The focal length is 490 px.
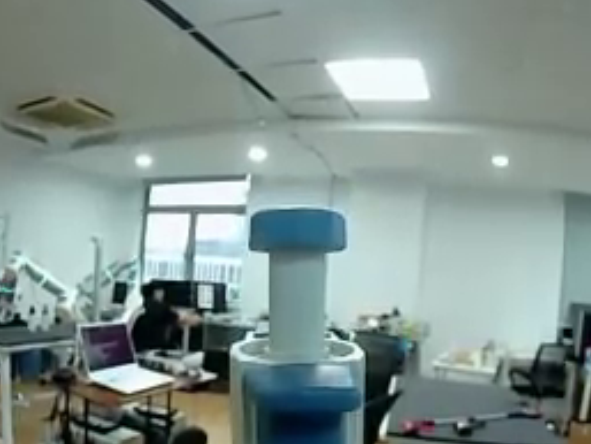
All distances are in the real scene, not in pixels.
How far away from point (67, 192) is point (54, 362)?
2.12 meters

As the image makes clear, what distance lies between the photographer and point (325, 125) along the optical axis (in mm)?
3974

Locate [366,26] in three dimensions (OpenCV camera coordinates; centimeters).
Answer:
(37.9, -107.9, 250.1)

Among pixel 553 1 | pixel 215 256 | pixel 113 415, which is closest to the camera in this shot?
pixel 553 1

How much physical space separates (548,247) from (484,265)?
757 mm

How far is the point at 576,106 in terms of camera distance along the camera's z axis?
116.64 inches

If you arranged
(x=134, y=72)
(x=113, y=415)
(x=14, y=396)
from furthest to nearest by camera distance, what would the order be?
(x=14, y=396) > (x=134, y=72) > (x=113, y=415)

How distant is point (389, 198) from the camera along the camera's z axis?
5236 millimetres

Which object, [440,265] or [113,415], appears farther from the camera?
[440,265]

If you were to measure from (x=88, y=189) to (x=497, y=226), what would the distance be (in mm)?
4813

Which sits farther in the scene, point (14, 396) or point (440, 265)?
point (440, 265)

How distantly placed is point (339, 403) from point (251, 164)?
5.35 m

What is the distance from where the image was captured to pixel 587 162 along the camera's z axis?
3727 mm

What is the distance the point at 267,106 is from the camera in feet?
12.64

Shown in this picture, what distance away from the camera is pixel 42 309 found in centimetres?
333.8

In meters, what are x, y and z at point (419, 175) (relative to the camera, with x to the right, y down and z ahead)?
(1.329, -0.522, 5.165)

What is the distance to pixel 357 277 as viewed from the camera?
17.020 feet

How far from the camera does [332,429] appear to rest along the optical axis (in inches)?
2.92

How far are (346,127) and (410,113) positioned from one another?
536mm

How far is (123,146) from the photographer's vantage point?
15.066ft

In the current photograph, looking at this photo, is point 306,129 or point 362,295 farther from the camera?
point 362,295

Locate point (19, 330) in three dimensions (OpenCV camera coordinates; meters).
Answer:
(-2.042, 0.716, 3.134)

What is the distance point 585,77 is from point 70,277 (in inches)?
214.29
